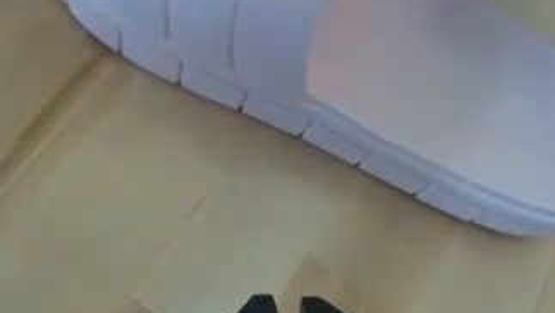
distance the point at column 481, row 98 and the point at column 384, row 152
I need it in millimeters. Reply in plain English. The 3D distance between the point at column 481, row 98 and the point at column 384, row 152 comes to 48 mm.
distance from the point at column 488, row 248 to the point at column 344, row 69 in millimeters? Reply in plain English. A straight line from the point at column 488, row 248 to the point at column 344, row 69 would be 90 mm long.
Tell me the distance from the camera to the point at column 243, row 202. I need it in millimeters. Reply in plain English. The point at column 243, row 202 is at a depth of 196 mm.
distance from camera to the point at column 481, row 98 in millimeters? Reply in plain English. The photo places the point at column 481, row 98 at a depth of 215 mm.
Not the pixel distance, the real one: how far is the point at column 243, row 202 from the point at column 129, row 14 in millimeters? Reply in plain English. The Euclidean distance from the point at column 243, row 202 to the point at column 129, row 14 measures 72 mm.
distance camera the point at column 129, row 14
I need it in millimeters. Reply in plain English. From where the picture was taken, the point at column 129, row 14 is about 178 mm away.
